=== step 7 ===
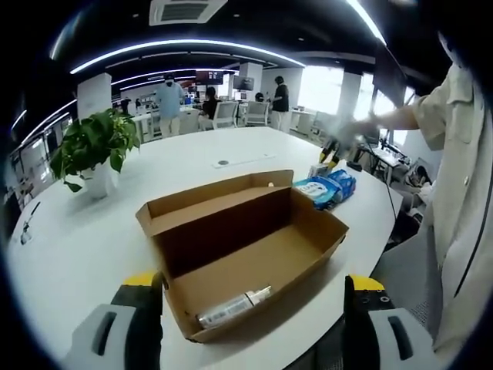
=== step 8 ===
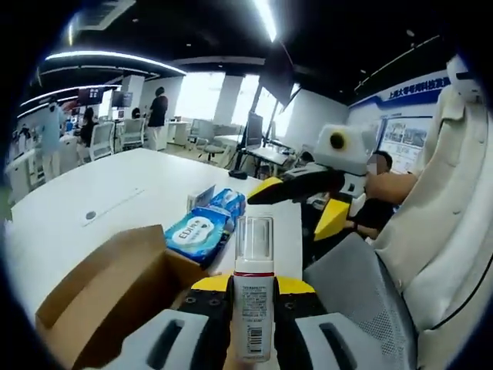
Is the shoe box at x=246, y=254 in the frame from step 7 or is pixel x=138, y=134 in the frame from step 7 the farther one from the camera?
pixel x=138, y=134 in the frame from step 7
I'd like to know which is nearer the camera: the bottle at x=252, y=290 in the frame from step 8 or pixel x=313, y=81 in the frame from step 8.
bottle at x=252, y=290 in the frame from step 8
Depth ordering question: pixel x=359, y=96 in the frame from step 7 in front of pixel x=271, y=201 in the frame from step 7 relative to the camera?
no
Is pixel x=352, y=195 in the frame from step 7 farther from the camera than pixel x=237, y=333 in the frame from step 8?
yes
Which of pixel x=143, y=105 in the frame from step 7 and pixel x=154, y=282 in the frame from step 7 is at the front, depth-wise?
pixel x=154, y=282 in the frame from step 7
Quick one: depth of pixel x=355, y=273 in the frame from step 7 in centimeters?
26.7
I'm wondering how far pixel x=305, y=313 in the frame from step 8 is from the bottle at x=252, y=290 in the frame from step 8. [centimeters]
4.3
